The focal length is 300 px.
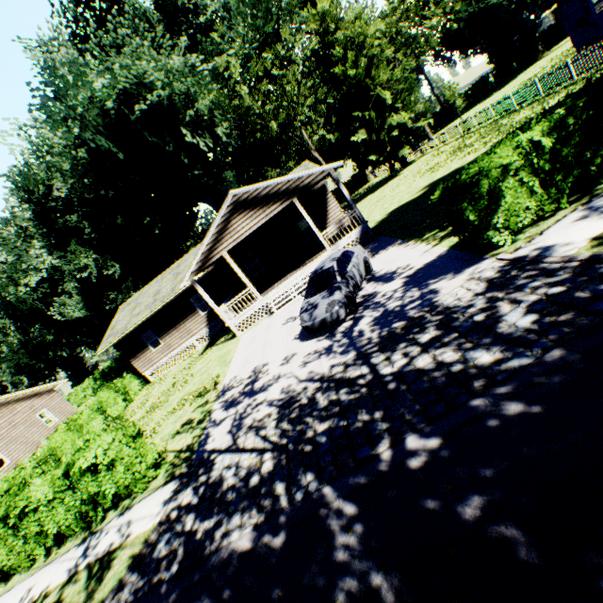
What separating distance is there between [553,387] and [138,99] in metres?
34.5

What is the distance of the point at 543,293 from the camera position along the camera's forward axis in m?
5.46

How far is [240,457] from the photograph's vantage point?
23.8ft

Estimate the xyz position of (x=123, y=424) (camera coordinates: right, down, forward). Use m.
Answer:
(-5.40, 3.74, 9.16)

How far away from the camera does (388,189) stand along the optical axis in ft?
104

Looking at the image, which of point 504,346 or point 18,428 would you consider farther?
point 18,428

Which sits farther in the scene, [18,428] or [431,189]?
[18,428]

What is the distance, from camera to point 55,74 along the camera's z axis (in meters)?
24.8

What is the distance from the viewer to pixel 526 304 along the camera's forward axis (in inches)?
216

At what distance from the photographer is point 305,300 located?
11.2m

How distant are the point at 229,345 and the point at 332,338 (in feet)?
33.6

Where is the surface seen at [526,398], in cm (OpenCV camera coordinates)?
(305, 131, 409)

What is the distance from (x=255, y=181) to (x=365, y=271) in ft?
129

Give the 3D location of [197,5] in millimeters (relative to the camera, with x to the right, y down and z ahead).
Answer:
(-11471, -32648, 33219)

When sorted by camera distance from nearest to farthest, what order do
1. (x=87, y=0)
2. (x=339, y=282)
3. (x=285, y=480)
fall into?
(x=285, y=480)
(x=339, y=282)
(x=87, y=0)

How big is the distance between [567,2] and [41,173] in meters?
40.6

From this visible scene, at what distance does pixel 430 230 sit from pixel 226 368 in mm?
11059

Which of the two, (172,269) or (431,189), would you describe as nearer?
(431,189)

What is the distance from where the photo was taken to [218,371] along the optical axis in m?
15.0

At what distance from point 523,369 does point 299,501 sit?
411 cm

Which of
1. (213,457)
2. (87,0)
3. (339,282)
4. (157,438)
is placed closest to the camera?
(213,457)

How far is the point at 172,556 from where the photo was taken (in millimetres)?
5910

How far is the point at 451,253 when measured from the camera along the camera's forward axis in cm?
934
